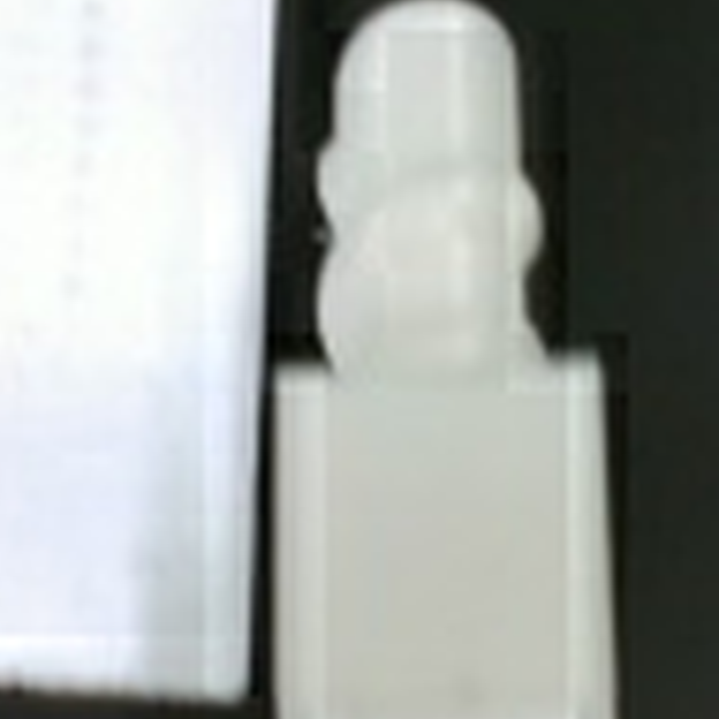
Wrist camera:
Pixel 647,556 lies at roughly 14.0 cm from the camera.
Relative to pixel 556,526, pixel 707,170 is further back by 4.2 cm.
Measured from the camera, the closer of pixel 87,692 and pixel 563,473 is pixel 563,473.
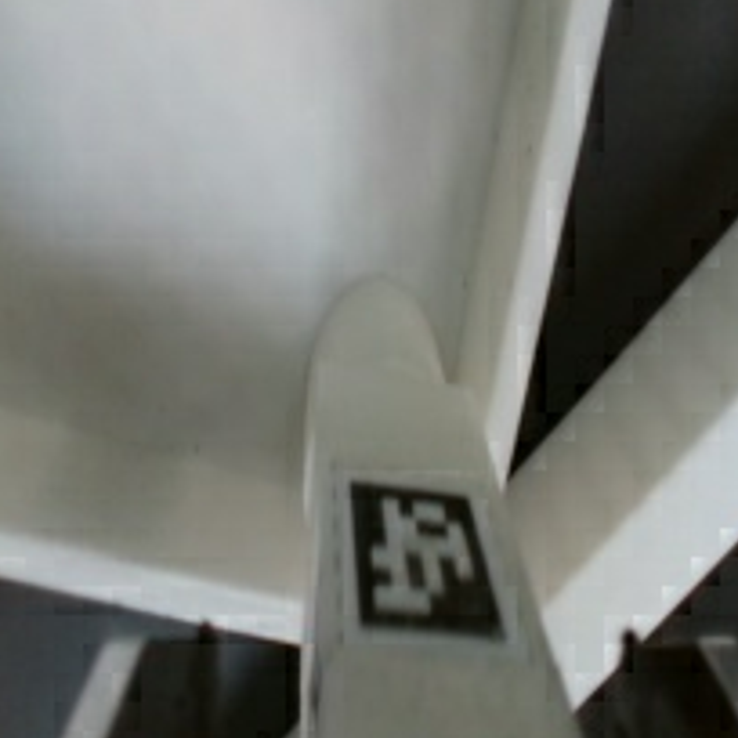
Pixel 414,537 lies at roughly 8.5 cm from the camera.
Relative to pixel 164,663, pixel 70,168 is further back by 4.4 cm.
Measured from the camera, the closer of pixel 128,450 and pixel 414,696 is pixel 414,696.
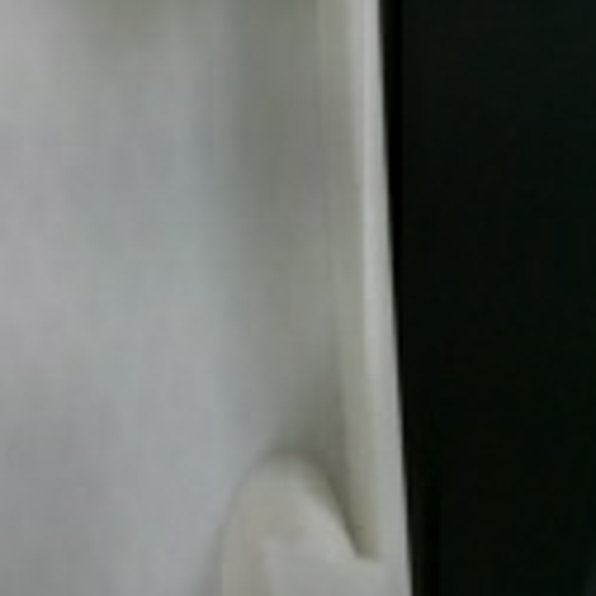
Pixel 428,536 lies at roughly 21.8 cm from the camera.
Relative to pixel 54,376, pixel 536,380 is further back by 4.0 cm.
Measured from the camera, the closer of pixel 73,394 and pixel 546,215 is pixel 73,394.
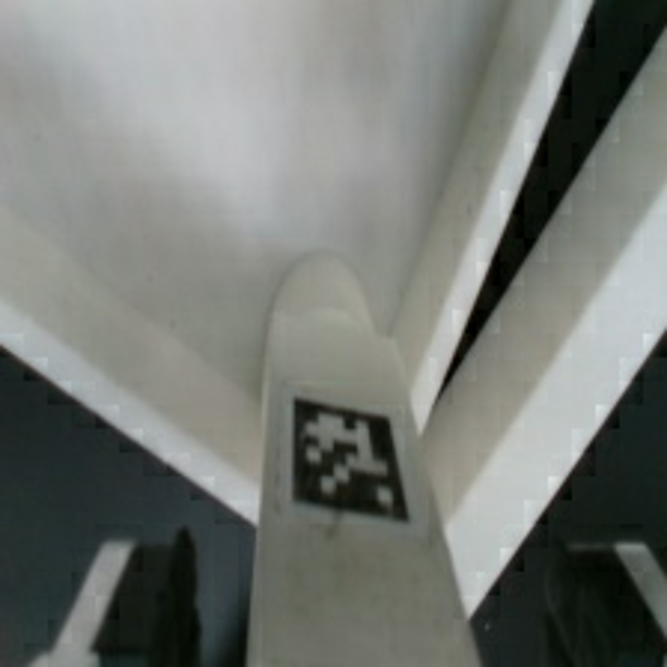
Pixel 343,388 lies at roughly 9.9 cm from the camera.
